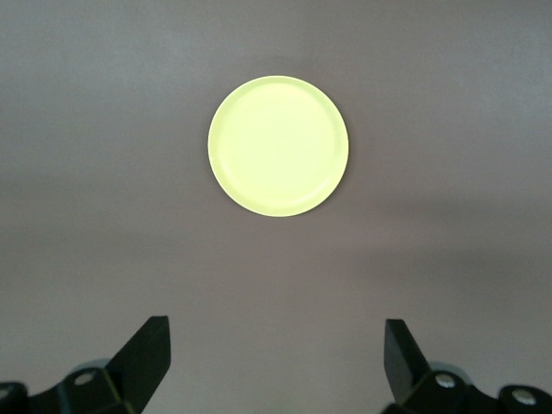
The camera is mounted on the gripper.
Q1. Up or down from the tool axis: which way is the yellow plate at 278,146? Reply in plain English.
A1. You'd move up.

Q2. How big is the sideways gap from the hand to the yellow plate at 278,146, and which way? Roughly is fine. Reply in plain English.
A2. Estimate: 22 mm to the left.

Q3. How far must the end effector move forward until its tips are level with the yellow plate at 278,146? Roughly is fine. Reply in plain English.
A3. 347 mm.

